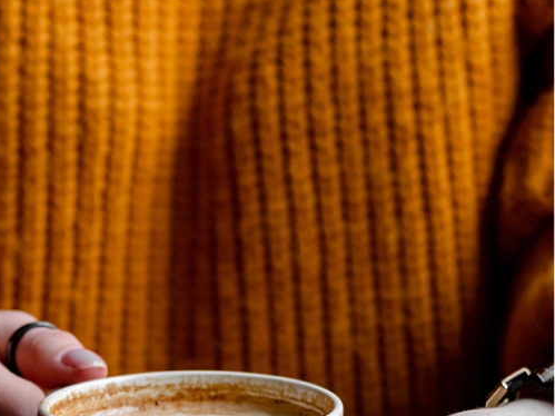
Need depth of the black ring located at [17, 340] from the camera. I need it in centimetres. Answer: Close to 55 centimetres.
